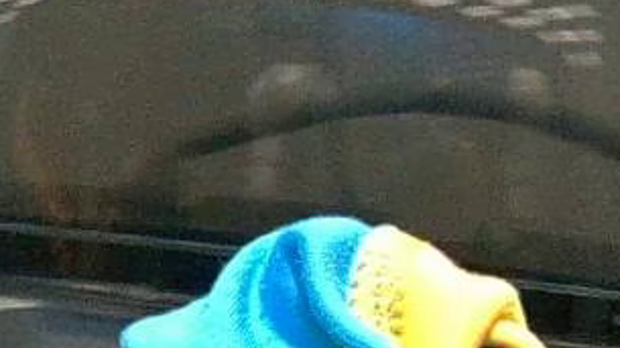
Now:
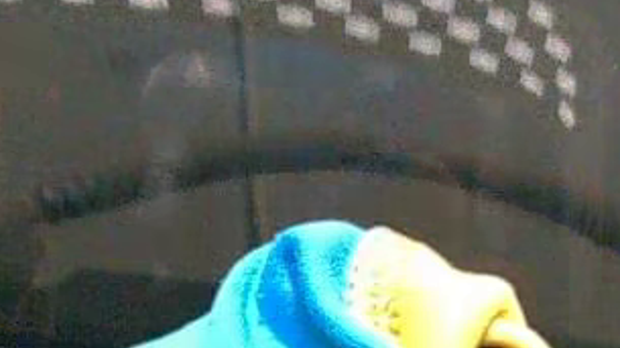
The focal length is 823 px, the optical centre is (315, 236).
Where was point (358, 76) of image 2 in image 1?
[431, 35]
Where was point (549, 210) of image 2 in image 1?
[571, 131]
